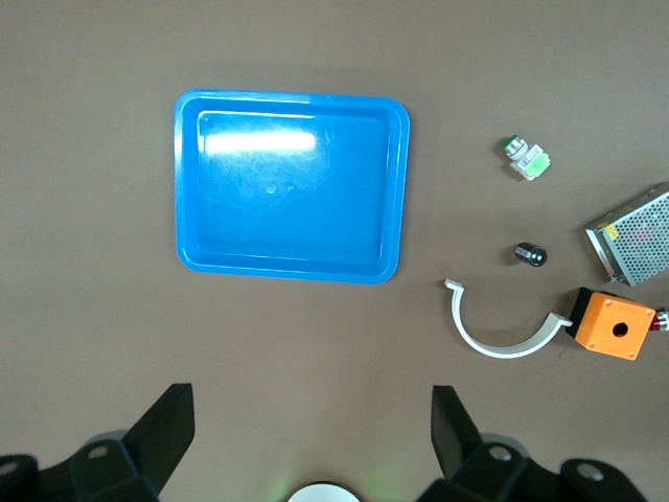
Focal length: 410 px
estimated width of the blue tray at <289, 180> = 32.9cm.
